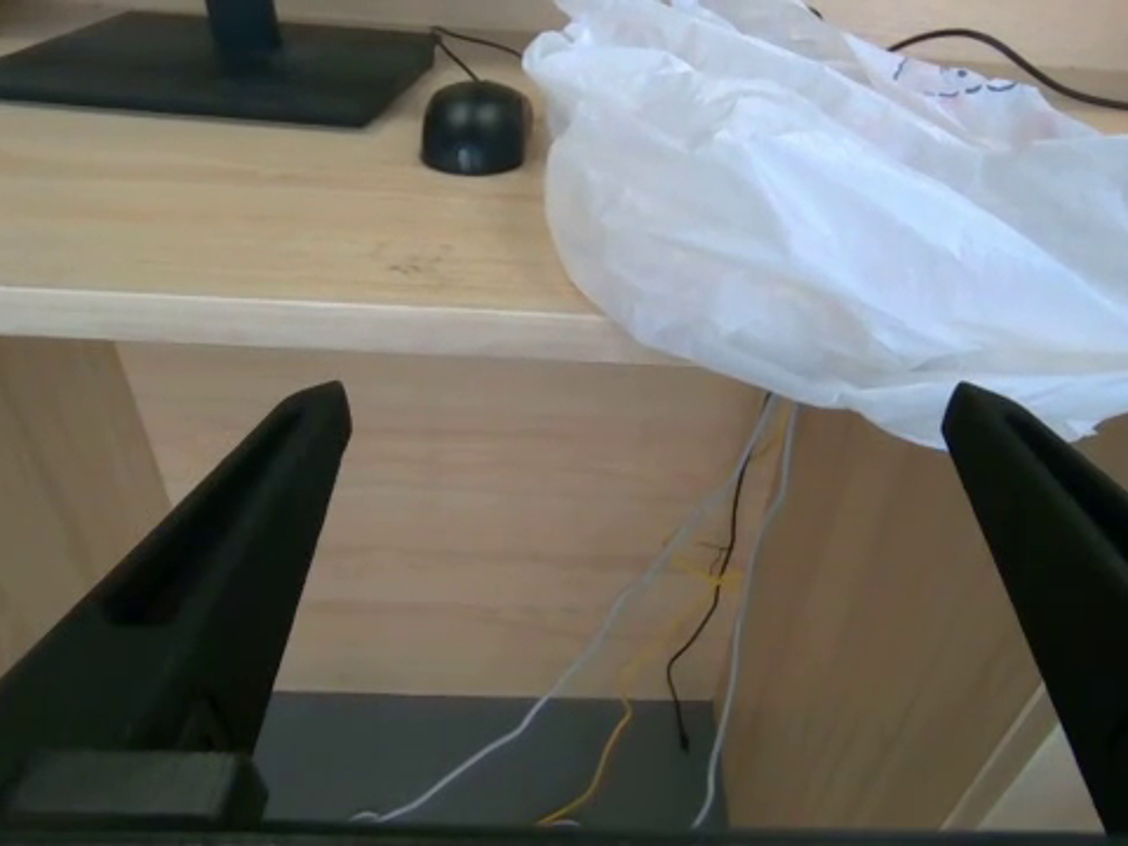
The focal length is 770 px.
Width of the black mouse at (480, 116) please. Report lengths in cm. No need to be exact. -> 5
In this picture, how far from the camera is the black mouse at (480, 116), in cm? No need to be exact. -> 36
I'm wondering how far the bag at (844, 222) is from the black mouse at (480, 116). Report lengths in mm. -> 216
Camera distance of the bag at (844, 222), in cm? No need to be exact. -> 20
